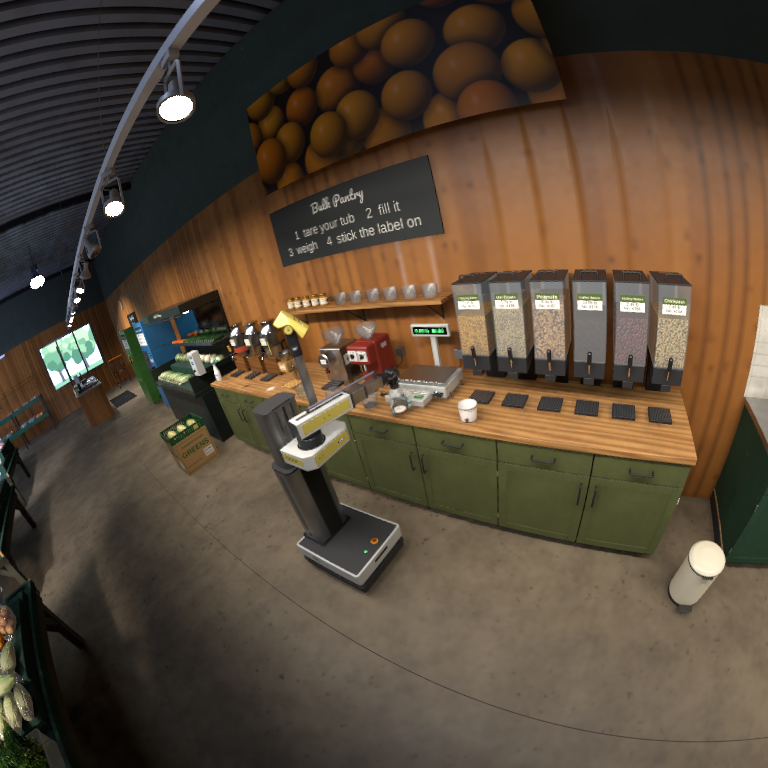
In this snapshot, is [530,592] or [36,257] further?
[36,257]

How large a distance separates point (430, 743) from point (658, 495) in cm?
171.6

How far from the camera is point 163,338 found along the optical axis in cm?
539.6

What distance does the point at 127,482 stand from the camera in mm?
3722

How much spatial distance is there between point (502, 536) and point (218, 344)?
14.293ft

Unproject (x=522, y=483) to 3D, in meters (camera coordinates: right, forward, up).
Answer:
(0.811, 1.836, -0.583)

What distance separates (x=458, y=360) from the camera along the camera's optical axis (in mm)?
2512

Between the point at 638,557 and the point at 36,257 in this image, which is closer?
the point at 638,557

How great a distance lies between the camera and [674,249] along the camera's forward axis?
130.3 centimetres

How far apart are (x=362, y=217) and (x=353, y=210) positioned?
100 mm

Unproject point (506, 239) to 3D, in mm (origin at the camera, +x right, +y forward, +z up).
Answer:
(753, 1885, 888)

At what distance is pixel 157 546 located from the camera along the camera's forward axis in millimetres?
2569

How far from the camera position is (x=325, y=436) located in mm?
1801

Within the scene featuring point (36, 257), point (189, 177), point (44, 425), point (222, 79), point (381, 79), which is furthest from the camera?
point (44, 425)

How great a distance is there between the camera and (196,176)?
10.588ft

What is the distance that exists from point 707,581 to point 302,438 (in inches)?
92.65

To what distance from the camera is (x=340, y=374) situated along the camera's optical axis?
9.194ft

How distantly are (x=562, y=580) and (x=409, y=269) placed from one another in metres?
2.35

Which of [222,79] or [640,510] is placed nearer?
[640,510]

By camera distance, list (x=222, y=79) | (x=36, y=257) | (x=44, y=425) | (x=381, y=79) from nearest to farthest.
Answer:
(x=381, y=79) → (x=222, y=79) → (x=36, y=257) → (x=44, y=425)

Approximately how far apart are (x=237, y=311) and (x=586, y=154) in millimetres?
3925

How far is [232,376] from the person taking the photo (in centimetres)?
372.3

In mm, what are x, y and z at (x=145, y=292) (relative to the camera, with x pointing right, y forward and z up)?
(-5004, 5798, 1920)
